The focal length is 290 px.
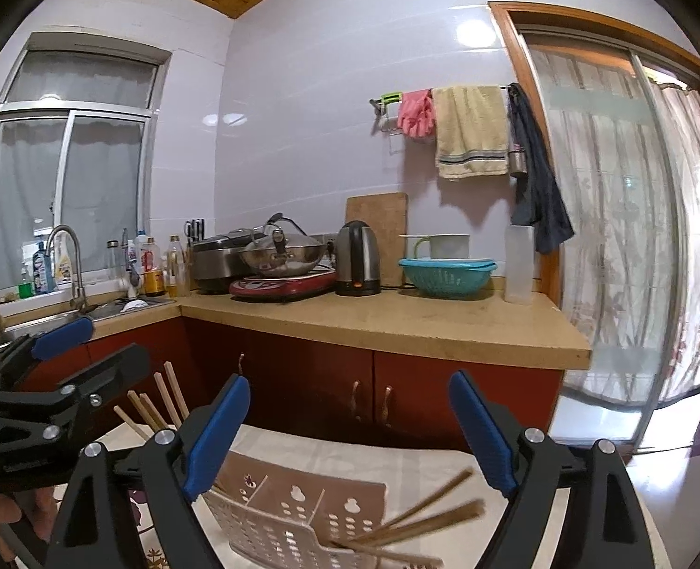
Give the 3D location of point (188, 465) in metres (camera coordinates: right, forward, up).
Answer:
(-0.047, 0.061, -0.052)

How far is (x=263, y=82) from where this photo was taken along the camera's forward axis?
51.19 inches

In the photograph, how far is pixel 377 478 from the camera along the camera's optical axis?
37.9 centimetres

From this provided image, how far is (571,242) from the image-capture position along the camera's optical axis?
90.8cm

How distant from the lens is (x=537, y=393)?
395 millimetres

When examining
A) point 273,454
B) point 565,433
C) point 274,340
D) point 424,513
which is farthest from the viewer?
point 565,433

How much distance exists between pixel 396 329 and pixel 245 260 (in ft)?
2.02

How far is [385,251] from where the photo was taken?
1.02 m

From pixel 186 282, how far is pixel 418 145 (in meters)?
1.07

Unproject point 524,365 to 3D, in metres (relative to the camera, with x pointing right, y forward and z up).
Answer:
(0.282, 0.388, -0.127)

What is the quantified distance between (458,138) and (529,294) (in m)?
0.56

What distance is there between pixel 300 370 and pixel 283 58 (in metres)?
1.62

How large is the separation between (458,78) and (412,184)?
0.50 meters

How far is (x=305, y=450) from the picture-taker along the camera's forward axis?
0.46 meters

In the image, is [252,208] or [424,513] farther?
[252,208]

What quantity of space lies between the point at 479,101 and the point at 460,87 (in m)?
0.09

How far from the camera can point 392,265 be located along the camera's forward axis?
1006 millimetres

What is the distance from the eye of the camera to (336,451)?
1.499ft

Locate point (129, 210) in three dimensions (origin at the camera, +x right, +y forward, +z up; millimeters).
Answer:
(-1252, 1234, 444)

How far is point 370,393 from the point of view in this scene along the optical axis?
0.56 m

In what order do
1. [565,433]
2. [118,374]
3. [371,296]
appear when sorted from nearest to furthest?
1. [118,374]
2. [371,296]
3. [565,433]

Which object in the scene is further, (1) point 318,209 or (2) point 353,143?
(1) point 318,209

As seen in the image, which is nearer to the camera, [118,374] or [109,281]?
[118,374]
